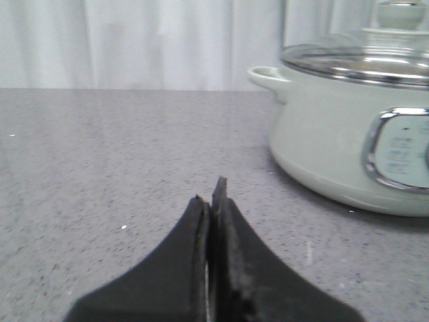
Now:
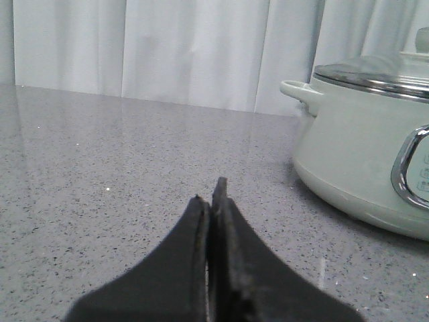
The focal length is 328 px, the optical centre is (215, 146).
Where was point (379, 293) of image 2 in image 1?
[357, 275]
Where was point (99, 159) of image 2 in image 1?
[77, 164]
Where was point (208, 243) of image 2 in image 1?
on the gripper
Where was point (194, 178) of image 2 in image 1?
[175, 174]
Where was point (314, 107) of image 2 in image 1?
[282, 95]
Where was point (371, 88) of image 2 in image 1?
[334, 76]
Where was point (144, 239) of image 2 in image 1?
[129, 248]
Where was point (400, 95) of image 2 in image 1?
[362, 81]
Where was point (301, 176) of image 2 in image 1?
[278, 161]
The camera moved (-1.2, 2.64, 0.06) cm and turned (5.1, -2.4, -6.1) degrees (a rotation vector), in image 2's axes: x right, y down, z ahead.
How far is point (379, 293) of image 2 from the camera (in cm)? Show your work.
Same point in image 1: (357, 275)
Lens distortion: small
With the camera's turn undone = (357, 275) rotated by (-5.1, 2.4, 6.1) degrees = (363, 329)
Parallax in y = 329 − 293 = 36 px
Pixels from centre = 329 − 146 = 183 px
Depth = (focal length × move down − pixels from centre × move ahead) / parallax = (328 × 2.64 − 183 × 0.06) / 36 = (865.92 − 10.98) / 36 = 854.94 / 36 = 23.7 cm
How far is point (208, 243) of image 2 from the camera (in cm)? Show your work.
Same point in image 1: it moves with the camera, so can't triangulate
Depth ≈ 10.7 cm
